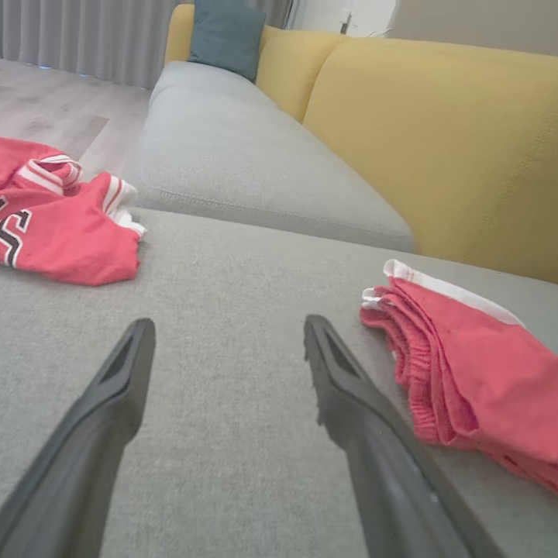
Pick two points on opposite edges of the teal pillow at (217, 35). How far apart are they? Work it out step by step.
Physical span: about 43.9 cm
Edges: (193, 31), (259, 42)
Apparent span = sqrt((259 - 193)^2 + (42 - 31)^2) = 67 px
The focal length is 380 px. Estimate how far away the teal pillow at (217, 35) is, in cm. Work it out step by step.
Distance = focal length * physical span / apparent span = 380 * 43.9 / 67 = 249.0 cm
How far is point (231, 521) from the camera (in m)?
0.179
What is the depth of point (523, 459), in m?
0.217
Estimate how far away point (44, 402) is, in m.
0.204
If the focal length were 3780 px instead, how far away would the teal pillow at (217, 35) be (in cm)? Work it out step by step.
Distance = focal length * physical span / apparent span = 3780 * 43.9 / 67 = 2476.7 cm
